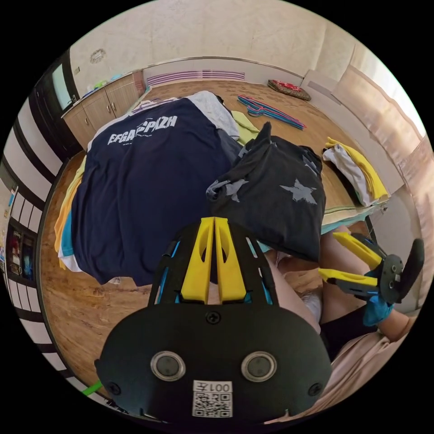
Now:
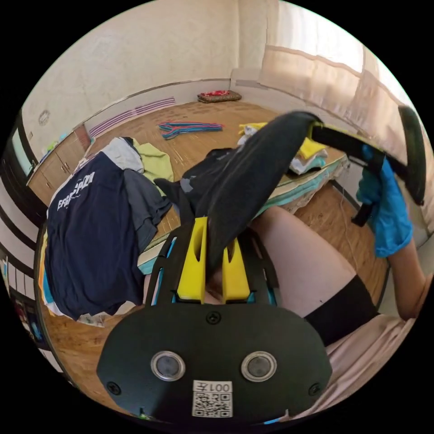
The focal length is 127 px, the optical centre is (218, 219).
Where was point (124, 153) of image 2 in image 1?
[216, 111]
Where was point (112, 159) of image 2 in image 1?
[203, 112]
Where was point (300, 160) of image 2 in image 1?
[369, 196]
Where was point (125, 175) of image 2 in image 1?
[219, 135]
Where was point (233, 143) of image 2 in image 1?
[315, 149]
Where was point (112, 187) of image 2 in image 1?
[208, 142]
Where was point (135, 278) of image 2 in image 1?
hidden
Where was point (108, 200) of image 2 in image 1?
[204, 155]
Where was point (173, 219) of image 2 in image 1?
hidden
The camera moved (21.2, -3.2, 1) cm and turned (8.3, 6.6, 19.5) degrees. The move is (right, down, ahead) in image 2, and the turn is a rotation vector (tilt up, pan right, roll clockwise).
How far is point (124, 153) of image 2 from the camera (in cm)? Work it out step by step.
In image 1: (216, 111)
Lens distortion: too large to triangulate
Depth by eye: about 38.2 cm
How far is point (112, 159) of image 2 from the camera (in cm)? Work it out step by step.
In image 1: (203, 112)
Lens distortion: too large to triangulate
Depth by eye: about 35.7 cm
